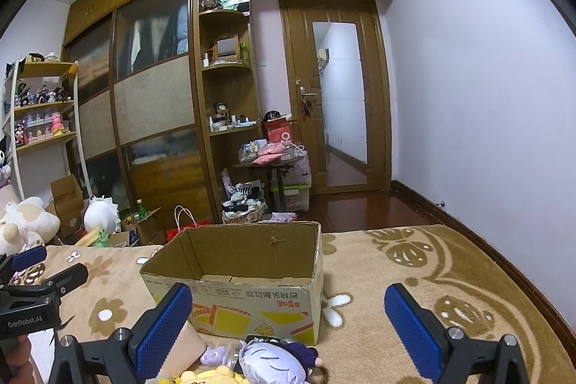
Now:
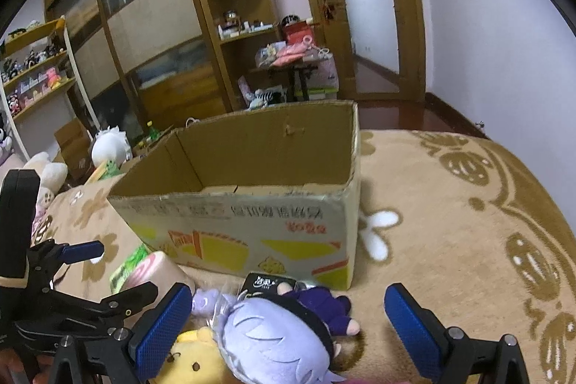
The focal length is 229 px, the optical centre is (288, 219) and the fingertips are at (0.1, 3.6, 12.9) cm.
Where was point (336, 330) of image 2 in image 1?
[308, 364]
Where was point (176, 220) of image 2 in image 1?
[201, 297]
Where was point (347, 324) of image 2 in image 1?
[315, 359]
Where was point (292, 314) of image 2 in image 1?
[283, 349]
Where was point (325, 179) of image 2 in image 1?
[297, 274]
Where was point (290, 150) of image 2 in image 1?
[273, 253]
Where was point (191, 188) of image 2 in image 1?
[194, 274]
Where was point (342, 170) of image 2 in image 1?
[308, 269]
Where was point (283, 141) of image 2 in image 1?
[268, 247]
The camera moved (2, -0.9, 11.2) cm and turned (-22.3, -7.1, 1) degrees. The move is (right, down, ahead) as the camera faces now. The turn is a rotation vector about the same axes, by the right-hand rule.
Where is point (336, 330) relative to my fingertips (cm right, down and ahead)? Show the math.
Match in image 1: (308, 364)
Lens distortion: too large to triangulate
Depth ≈ 13.5 cm
Right of the camera ≈ 3.1 cm
Down from the camera ≈ 7.3 cm
Offset = (right, down, depth) - fingertips = (3.1, 7.3, 13.5) - (0.1, 3.6, 12.9) = (3.0, 3.7, 0.6) cm
Would the fingertips close on that exact spot? no
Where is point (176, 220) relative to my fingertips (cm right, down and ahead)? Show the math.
Match in image 1: (201, 297)
Lens distortion: small
Without the rotation = (201, 297) rotated by (22.3, 7.1, -1) degrees = (236, 205)
Parallax in x = 236 - 176 = 60 px
Pixels from centre = 236 - 288 = -52 px
Depth = (focal length × move right - pixels from centre × move ahead) / parallax = (229 × 2 - (-52) × 11.2) / 60 = (458 - (-582.4)) / 60 = 1040.4 / 60 = 17.3 cm
Right of the camera ≈ -9.3 cm
Down from the camera ≈ 0.1 cm
Offset = (right, down, depth) - fingertips = (-9.3, 0.1, 17.3) - (0.1, 3.6, 12.9) = (-9.4, -3.5, 4.4) cm
Would the fingertips close on that exact spot? no
